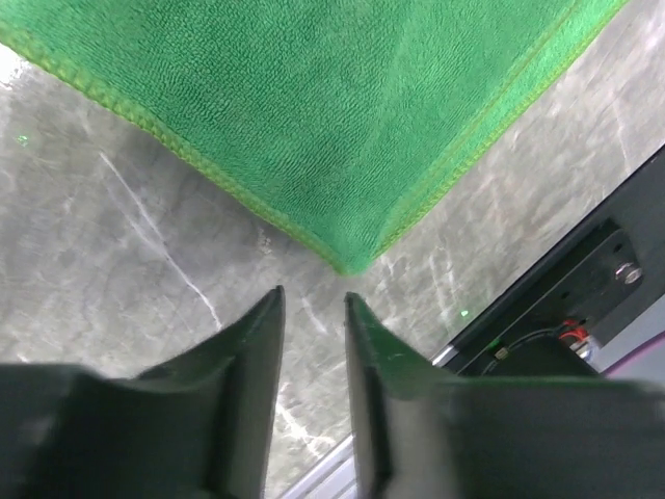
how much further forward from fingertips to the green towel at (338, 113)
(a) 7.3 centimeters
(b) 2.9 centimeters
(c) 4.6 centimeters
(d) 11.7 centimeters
c
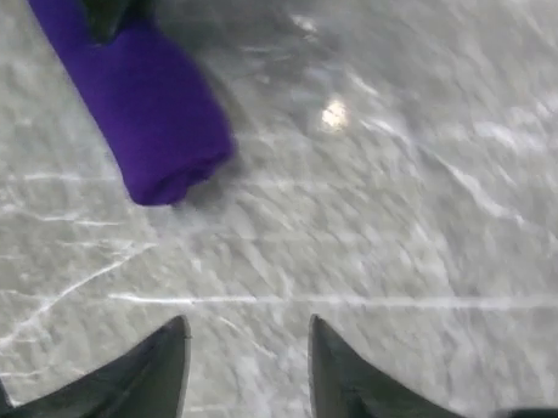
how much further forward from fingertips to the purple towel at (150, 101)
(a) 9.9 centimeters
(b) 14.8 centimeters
b
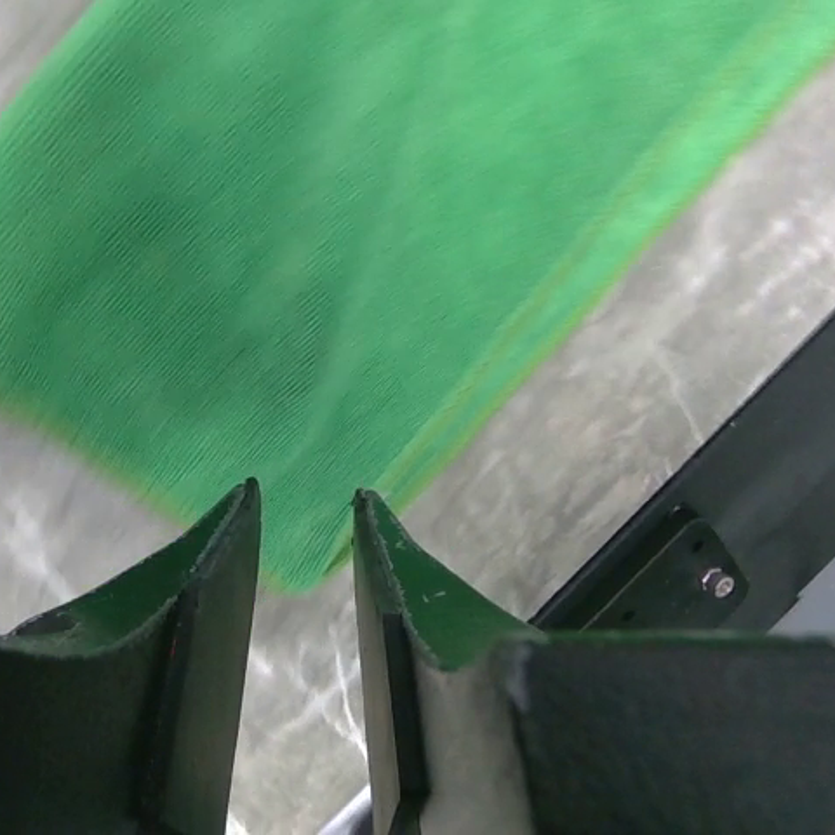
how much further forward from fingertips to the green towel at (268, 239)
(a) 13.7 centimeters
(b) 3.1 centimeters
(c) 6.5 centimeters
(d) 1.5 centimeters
c
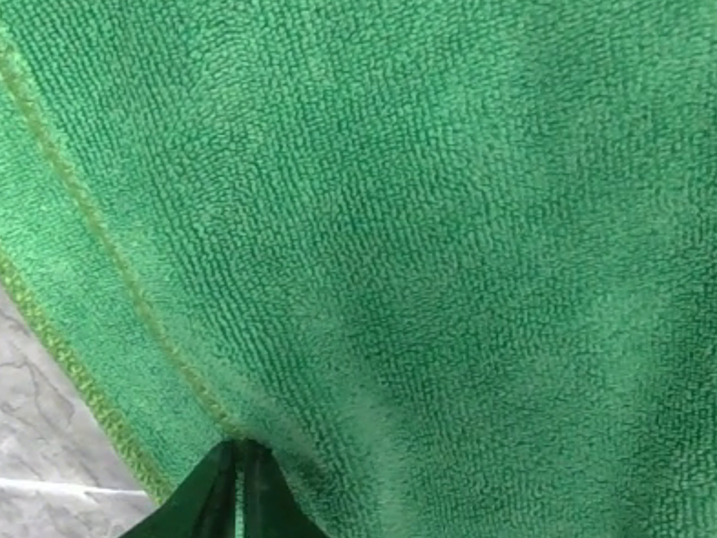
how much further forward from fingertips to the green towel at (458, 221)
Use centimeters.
0.9 centimeters.
